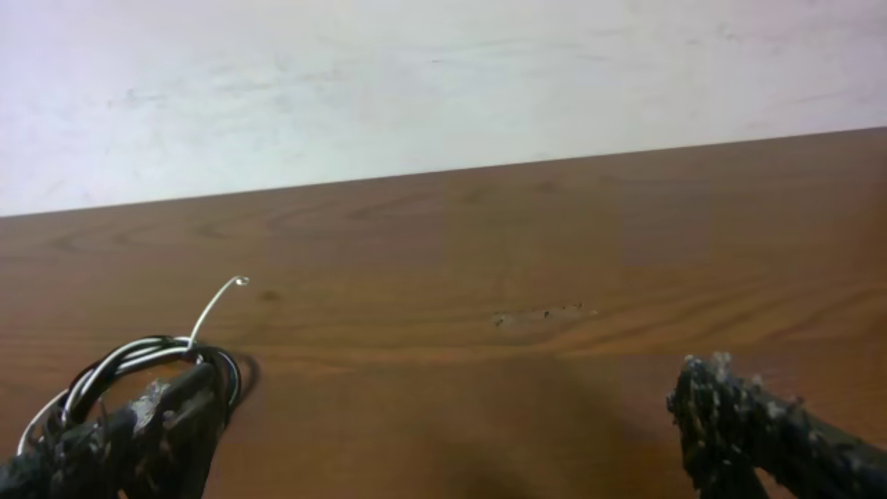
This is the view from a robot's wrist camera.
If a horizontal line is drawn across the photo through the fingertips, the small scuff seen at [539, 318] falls above it.
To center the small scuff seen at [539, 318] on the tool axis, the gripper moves 7.7 cm to the right and 12.4 cm down.
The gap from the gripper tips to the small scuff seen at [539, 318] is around 26.8 cm.
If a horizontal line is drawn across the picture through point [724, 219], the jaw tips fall below it.
